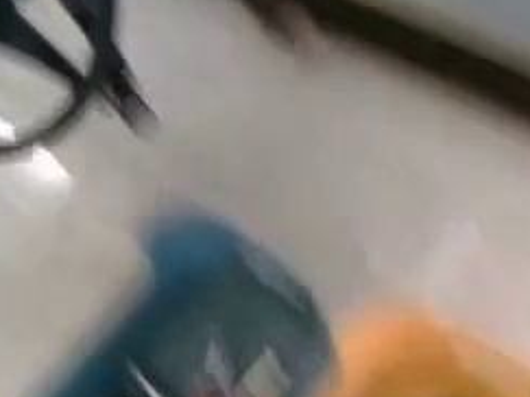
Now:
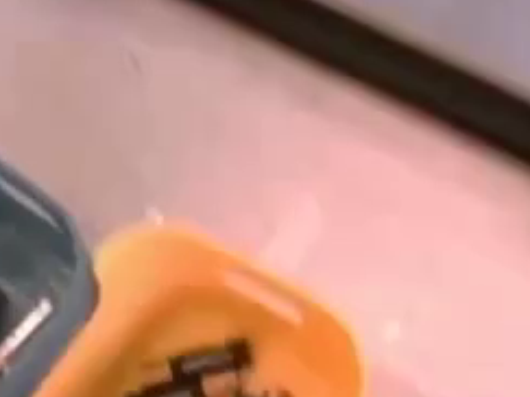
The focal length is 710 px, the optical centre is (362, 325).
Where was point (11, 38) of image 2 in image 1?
[244, 106]
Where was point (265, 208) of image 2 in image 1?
[486, 275]
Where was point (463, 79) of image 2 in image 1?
out of view
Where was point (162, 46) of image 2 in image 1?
[383, 111]
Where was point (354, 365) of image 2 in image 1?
out of view
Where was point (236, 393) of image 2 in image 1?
out of view
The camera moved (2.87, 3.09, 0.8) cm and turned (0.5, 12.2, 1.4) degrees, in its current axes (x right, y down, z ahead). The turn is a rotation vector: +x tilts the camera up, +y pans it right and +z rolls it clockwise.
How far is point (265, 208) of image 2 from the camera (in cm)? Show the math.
Match in image 1: (486, 275)
Lens distortion: small
Without the rotation = (486, 275) rotated by (-0.5, -12.2, -1.4) degrees = (332, 281)
Shift in y = 281 - 208 = 73 px
Pixels from centre = 281 - 325 = -44 px
Depth = (focal length * move down - pixels from centre * move ahead) / shift = (710 * 3.09 - (-44) * 0.8) / 73 = (2193.9 - (-35.2)) / 73 = 2229.1 / 73 = 30.5 cm
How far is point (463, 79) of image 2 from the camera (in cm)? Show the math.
Match in image 1: out of view, so can't triangulate
Depth by eye: about 30.6 cm
